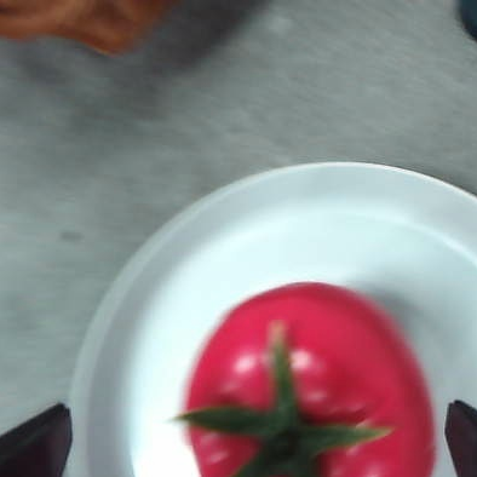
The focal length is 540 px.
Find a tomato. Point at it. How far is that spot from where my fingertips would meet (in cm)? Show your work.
Where the fingertips would meet: pixel (263, 419), depth ≈ 12.3 cm
Tomato: pixel (310, 414), depth ≈ 14.8 cm
Forward = object depth - fingertip depth = 14.8 - 12.3 = 2.5 cm
Right of the fingertips ≈ 1.3 cm
Down from the fingertips ≈ 0.5 cm
Straight-line distance = √(forward² + right² + down²) = √(2.5² + 1.3² + 0.5²) = 2.9 cm
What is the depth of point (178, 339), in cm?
22.4
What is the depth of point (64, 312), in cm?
24.6
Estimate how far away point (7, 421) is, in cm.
24.0
